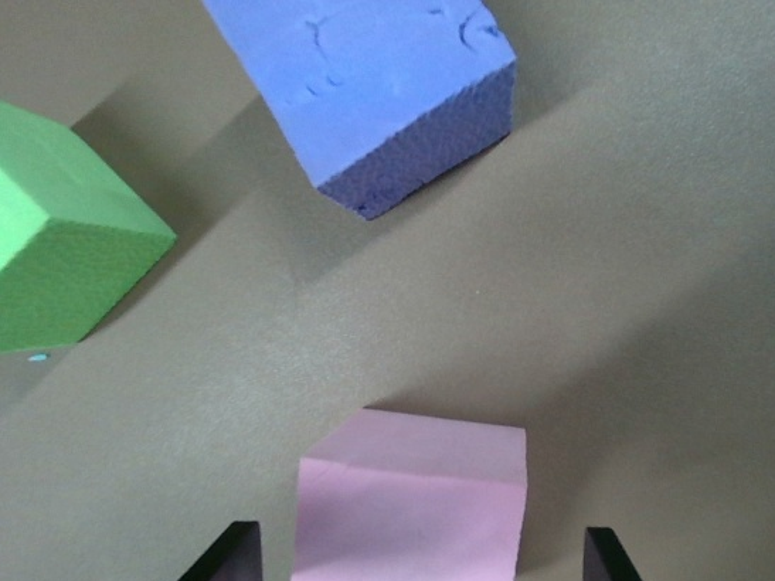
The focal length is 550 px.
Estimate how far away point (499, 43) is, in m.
0.132
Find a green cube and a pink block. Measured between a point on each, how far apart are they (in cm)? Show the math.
Green cube: pixel (80, 240), depth ≈ 16.2 cm
Pink block: pixel (414, 499), depth ≈ 14.7 cm
Offset in the image plane ≈ 12.4 cm
Depth offset = 16.2 - 14.7 = 1.5 cm
Total distance = √(offset in the image plane² + depth offset²) = √(12.4² + 1.5²) = 12.5 cm
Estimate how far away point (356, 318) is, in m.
0.201
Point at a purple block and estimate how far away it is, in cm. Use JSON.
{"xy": [388, 91], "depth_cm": 13.5}
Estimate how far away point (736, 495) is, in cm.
19.8
